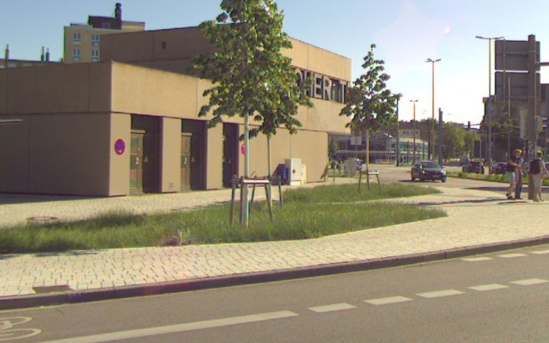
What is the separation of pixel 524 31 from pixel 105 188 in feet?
54.8

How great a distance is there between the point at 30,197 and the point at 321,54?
21.5 metres

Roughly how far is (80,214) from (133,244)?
739cm

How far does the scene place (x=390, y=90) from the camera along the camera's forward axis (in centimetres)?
2645

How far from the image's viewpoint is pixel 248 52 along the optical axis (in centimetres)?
1304

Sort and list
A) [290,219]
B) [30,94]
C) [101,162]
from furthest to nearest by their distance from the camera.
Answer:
1. [30,94]
2. [101,162]
3. [290,219]

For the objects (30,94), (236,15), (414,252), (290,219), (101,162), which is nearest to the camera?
(414,252)

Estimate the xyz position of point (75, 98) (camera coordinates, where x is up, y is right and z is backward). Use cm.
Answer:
(251, -702, -2425)

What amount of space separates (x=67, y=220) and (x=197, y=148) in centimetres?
1289

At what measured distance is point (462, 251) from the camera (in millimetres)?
10265

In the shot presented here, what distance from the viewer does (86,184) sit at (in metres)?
24.1

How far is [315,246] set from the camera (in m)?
10.1

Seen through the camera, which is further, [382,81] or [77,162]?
[382,81]

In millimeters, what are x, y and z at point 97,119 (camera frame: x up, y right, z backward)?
(1757, -6102, -23695)

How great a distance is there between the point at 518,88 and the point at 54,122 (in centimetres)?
1761

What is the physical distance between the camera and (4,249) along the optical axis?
10971 mm

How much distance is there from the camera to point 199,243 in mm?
11073

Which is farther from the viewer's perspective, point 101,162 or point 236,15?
point 101,162

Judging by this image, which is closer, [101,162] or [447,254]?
[447,254]

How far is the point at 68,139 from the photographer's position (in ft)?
80.3

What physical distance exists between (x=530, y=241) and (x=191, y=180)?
743 inches

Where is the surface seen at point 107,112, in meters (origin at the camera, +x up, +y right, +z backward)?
(1.97, -5.76, -23.62)

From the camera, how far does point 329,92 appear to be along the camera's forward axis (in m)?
40.7
